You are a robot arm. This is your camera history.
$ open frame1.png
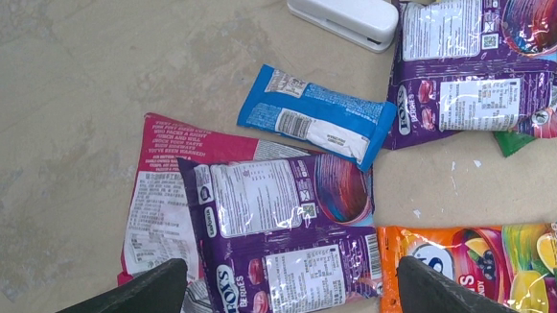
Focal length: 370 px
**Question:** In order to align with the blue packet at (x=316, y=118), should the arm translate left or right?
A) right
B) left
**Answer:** A

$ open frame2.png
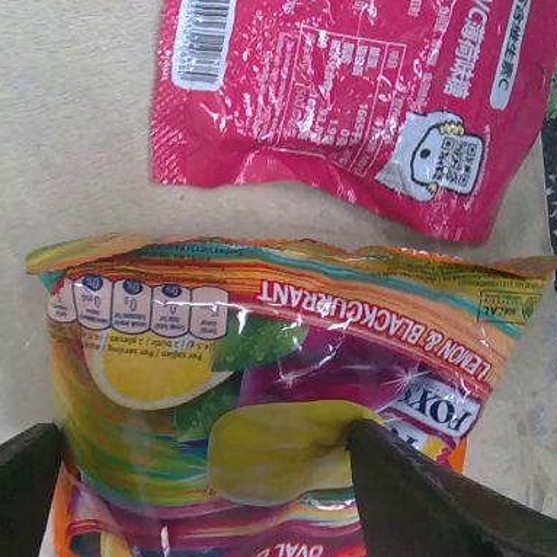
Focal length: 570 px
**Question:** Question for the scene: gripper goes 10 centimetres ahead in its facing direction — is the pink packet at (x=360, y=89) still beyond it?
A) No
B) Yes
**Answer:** A

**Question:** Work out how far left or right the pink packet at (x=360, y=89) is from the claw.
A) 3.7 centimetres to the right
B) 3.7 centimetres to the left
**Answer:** A

